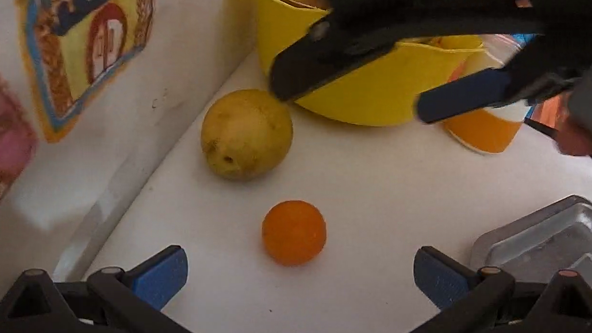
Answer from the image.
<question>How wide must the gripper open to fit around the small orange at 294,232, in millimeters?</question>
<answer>32 millimeters</answer>
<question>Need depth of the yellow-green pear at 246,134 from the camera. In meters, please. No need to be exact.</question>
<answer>0.19 meters</answer>
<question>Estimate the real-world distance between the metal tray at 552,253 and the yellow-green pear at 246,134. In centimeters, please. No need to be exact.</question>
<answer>24 centimeters</answer>
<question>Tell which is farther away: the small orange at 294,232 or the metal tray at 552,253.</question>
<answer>the metal tray</answer>
